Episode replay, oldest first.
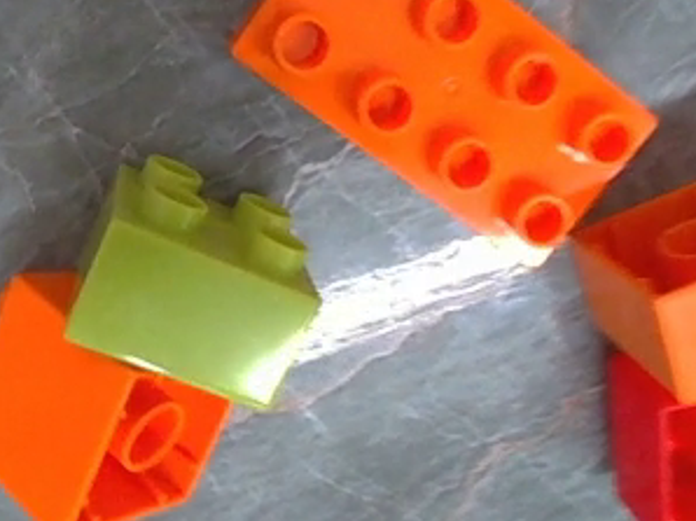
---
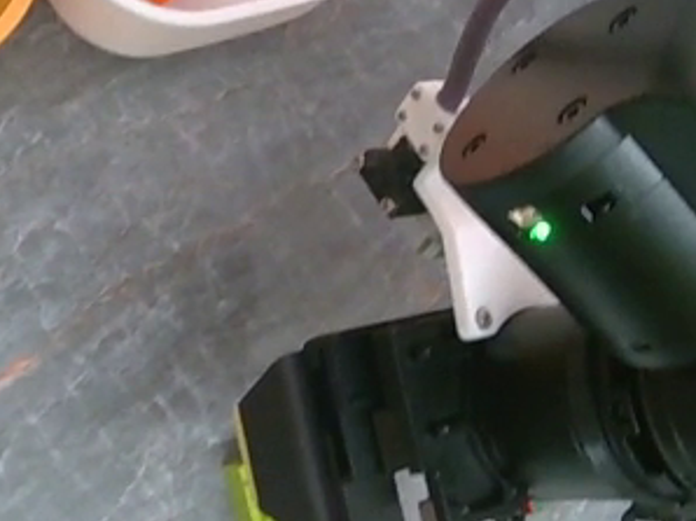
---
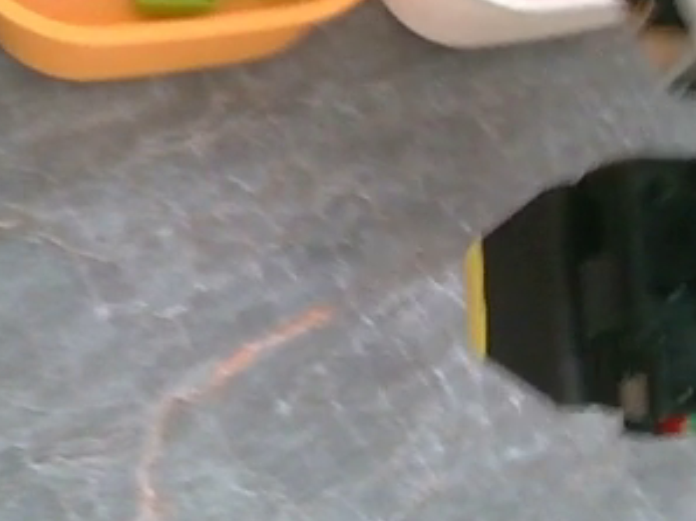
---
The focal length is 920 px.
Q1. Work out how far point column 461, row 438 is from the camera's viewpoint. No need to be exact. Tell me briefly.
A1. 381 mm or so.

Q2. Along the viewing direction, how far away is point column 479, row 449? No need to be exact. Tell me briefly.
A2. 383 mm or so.

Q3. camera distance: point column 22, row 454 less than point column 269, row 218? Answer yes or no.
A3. Yes.

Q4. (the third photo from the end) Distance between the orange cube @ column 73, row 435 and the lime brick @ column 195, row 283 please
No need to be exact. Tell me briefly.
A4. The distance is about 31 mm.

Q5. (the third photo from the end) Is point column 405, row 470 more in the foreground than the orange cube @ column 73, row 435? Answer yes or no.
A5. No.

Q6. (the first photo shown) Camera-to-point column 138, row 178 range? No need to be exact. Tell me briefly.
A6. Its depth is about 139 mm.

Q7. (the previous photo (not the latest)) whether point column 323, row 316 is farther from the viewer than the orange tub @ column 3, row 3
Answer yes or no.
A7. Yes.

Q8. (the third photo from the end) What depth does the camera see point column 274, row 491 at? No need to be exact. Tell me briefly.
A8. It's 175 mm away.

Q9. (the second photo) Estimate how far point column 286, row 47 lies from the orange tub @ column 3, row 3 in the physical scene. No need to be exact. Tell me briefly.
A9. That's roughly 145 mm.

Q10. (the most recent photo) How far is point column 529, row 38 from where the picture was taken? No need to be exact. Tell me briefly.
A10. Close to 414 mm.

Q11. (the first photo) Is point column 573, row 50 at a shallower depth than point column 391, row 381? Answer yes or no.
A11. Yes.

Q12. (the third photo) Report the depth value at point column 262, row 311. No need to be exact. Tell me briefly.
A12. The depth is 362 mm.

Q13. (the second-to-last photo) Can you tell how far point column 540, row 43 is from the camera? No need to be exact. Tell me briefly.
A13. I'd say 211 mm.

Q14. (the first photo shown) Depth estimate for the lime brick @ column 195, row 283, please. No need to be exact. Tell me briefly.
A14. It's roughly 124 mm from the lens.

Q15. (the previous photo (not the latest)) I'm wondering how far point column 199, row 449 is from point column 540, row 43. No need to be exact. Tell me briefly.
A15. ~224 mm

